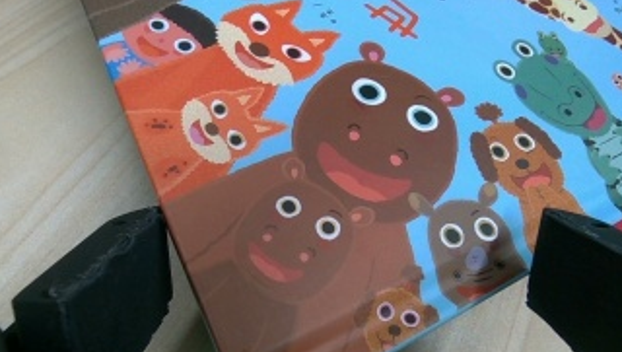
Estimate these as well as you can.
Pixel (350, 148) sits 100 mm from the camera.
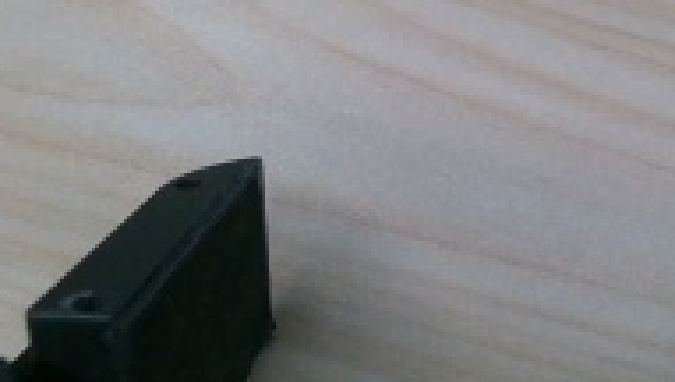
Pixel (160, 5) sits 136 mm from the camera.
